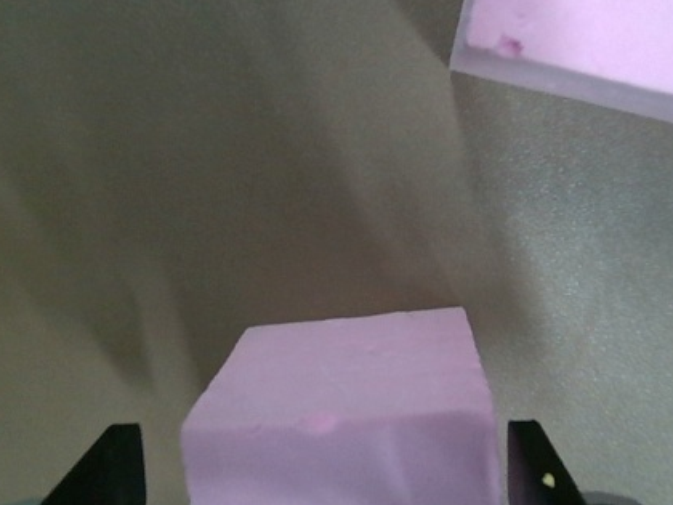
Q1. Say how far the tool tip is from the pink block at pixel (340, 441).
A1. 0.05 metres

